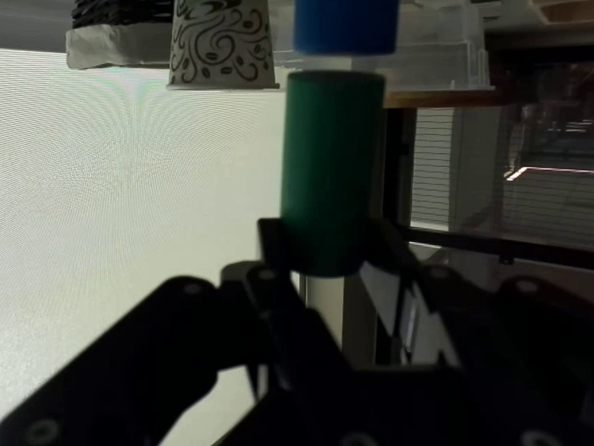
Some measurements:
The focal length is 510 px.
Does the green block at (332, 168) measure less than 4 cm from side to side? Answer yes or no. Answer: Yes
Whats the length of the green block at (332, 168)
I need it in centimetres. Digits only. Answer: 6.0
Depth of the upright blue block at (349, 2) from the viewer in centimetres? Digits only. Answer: 13.3
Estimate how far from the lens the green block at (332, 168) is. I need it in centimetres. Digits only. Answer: 14.3
